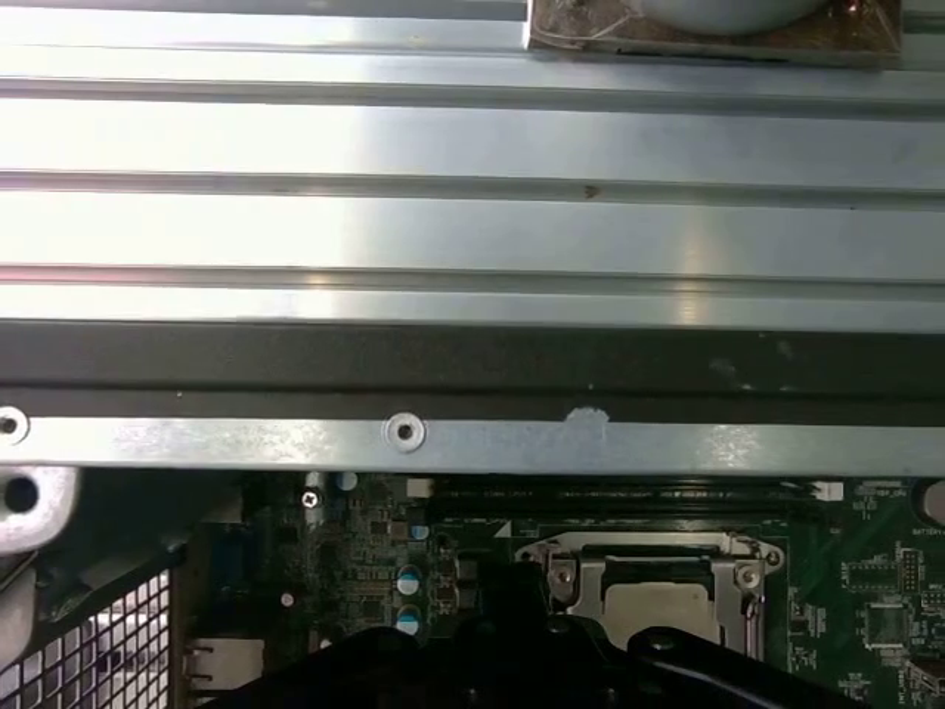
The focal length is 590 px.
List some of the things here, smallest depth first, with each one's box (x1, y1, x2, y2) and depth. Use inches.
green computer motherboard: [250, 474, 945, 708], 8.8 in
clear plastic box: [529, 0, 902, 68], 9.7 in

